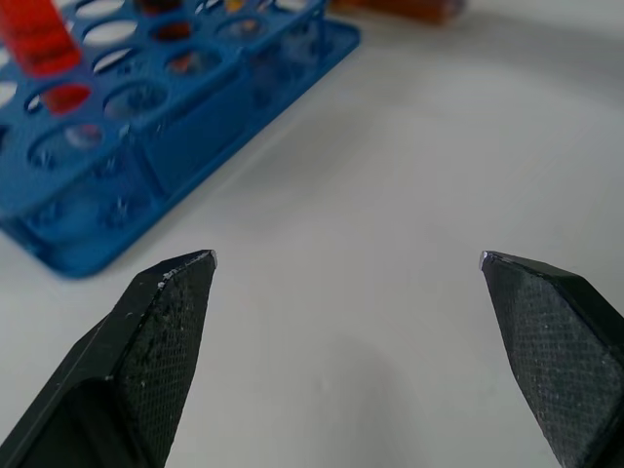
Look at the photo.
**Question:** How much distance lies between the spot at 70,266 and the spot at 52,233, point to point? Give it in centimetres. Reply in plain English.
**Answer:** It's about 2 cm.

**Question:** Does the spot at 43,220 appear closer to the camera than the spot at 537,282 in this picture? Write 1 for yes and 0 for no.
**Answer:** 0

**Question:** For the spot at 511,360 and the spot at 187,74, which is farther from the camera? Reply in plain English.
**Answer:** The spot at 187,74 is more distant.

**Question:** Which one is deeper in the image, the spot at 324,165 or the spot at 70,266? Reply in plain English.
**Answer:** The spot at 324,165 is deeper.

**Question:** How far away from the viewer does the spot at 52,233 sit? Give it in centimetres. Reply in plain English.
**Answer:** 17 cm or so.

